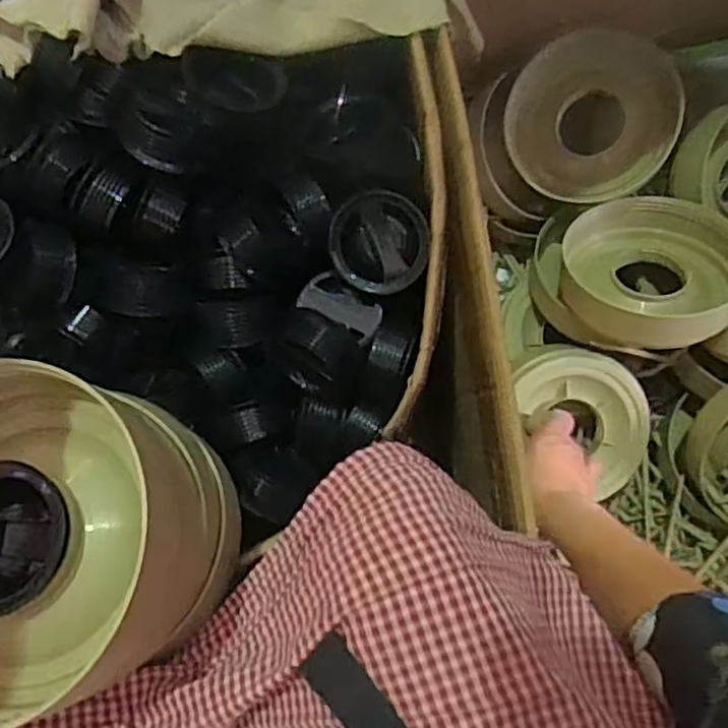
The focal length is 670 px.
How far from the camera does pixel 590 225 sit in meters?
0.659

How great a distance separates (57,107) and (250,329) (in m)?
0.200

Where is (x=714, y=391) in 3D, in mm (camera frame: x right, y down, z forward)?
(349, 28, 669)

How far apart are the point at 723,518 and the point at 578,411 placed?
180 millimetres

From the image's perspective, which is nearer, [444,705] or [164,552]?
[444,705]

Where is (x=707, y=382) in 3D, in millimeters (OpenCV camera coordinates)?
(346, 19, 676)

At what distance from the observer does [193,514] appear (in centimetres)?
36.7

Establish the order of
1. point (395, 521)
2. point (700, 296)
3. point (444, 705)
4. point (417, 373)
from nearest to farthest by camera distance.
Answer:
point (444, 705) → point (395, 521) → point (417, 373) → point (700, 296)

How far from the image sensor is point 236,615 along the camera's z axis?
0.386 meters

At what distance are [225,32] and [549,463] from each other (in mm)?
418

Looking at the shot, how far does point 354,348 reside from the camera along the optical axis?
0.489 m

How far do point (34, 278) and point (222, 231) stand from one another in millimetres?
138

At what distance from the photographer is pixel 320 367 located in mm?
487

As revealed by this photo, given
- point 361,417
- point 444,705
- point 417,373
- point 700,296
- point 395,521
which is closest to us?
point 444,705

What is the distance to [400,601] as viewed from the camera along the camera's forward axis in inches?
12.11

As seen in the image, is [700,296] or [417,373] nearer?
[417,373]

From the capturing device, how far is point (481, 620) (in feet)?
1.007

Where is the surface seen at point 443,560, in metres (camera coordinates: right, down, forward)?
(0.038, 0.092, 0.315)

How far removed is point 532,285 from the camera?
27.88 inches

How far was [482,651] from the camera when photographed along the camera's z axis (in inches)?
11.94

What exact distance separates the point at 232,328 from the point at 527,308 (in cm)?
35.1

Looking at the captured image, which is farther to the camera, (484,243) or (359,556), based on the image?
(484,243)

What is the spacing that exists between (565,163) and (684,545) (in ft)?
1.392
